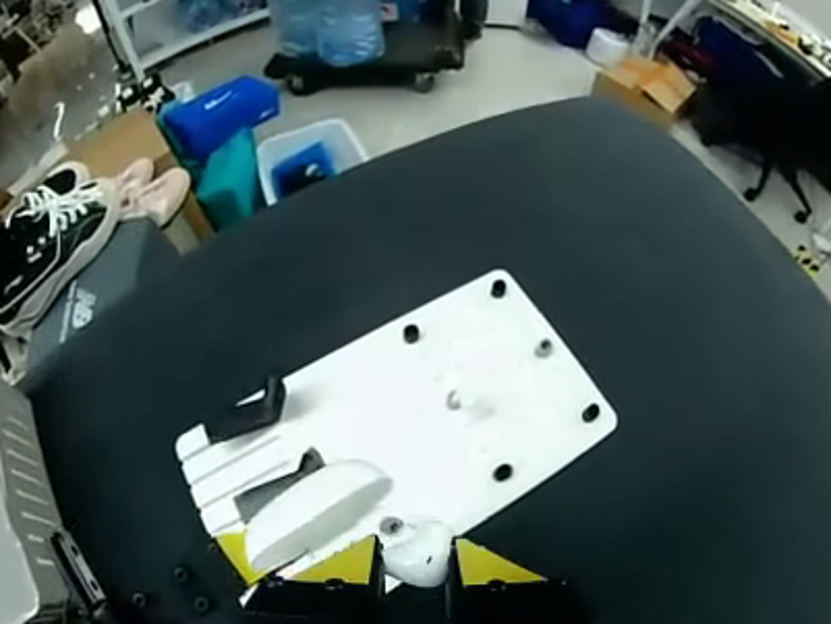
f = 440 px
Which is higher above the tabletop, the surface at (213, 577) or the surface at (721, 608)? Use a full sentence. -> Of the surface at (213, 577) and the surface at (721, 608), the surface at (213, 577) is higher.
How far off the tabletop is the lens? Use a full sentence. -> The lens's height over the tabletop is 301 mm.
